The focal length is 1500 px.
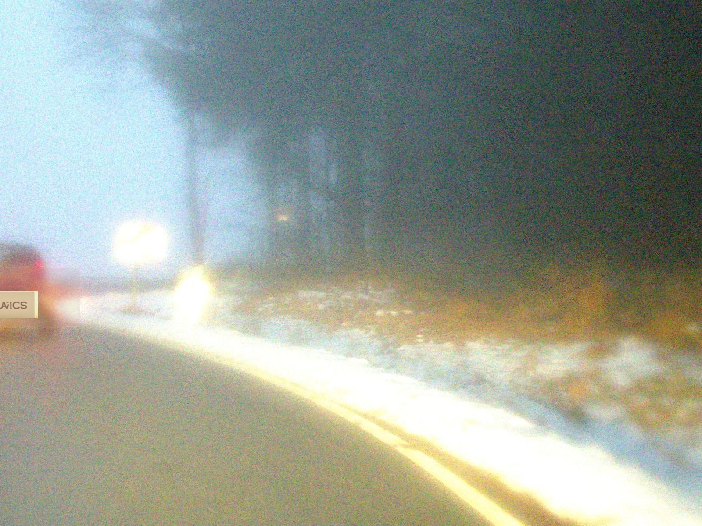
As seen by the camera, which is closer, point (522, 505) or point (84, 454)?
point (522, 505)

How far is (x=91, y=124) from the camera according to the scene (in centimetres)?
2502

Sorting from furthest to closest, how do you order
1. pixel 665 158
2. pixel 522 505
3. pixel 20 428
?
pixel 665 158, pixel 20 428, pixel 522 505

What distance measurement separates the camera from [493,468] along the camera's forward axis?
933 cm

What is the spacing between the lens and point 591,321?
19710 millimetres

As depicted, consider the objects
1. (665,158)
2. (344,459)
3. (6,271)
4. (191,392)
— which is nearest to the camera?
(344,459)

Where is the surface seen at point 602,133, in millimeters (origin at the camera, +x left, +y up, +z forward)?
(-3388, 1729, 20313)

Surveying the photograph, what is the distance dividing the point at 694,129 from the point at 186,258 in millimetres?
10722

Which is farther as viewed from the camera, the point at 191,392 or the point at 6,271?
the point at 6,271

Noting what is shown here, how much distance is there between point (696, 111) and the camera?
18.9 metres

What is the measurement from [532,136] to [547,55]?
1.60 m

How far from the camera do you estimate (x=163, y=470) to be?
9724mm

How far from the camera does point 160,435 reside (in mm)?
11182

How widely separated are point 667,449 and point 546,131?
10.6 meters

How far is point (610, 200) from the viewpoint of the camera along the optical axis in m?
20.3

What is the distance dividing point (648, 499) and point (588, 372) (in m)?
8.67

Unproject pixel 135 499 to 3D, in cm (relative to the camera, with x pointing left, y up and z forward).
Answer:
(122, -133, 849)

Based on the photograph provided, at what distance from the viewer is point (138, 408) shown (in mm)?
12937

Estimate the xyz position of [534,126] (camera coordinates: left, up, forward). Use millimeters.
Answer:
(-2742, 2036, 22516)

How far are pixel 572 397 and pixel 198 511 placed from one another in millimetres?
7216

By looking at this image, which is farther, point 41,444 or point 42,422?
point 42,422

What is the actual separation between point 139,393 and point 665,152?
781 cm

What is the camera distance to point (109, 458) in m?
10.3
